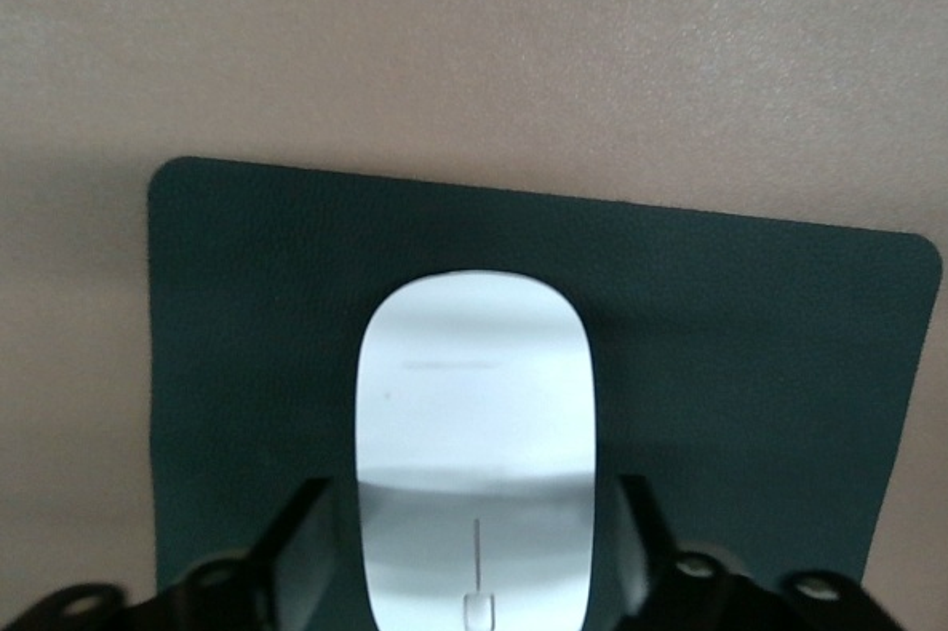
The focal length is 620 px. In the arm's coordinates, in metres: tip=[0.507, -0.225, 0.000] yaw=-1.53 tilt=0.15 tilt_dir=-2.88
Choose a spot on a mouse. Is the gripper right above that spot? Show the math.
Mouse: pixel (474, 379)
Where the gripper would land: (477, 499)
Gap right in the picture ~ 0.000 m
Gap up in the picture ~ 0.036 m
Picture right, in the arm's axes = (cos(yaw), sin(yaw)) = (cos(-1.53), sin(-1.53)) = (0.041, -0.999)
Picture up, in the arm's axes = (-sin(yaw), cos(yaw)) = (0.999, 0.041)
Move = gap right * picture right + gap up * picture up = 0.000 * (0.041, -0.999) + 0.036 * (0.999, 0.041) = (0.036, 0.001) m
Goal = tip + move = (0.507, -0.225) + (0.036, 0.001) = (0.543, -0.224) m
Distance to move = sqrt(0.036**2 + 0.001**2) = 0.036 m
Lined up (within 0.02 m)? 0.036 >= 0.02, so no
